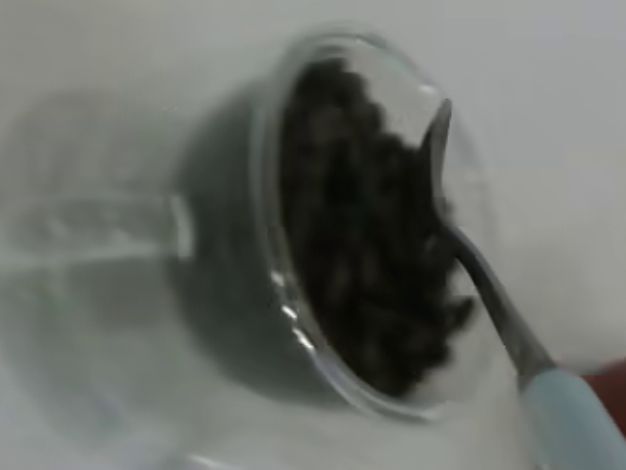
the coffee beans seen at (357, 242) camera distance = 10.0 in
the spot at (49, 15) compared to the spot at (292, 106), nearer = the spot at (292, 106)
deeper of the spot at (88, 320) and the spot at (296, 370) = the spot at (88, 320)
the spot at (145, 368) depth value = 11.4 in
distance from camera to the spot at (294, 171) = 9.6 in
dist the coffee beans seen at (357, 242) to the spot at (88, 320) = 2.9 in
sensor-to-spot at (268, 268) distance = 9.0 in
